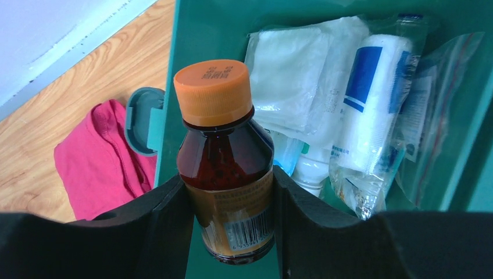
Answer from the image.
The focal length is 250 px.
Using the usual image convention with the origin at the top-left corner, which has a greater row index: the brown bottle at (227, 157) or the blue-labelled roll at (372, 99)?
the brown bottle
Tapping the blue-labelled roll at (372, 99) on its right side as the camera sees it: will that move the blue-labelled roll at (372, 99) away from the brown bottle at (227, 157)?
no
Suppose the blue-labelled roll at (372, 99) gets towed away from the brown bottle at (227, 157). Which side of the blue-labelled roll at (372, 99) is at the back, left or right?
left
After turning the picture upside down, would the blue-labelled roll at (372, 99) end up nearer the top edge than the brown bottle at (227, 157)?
no
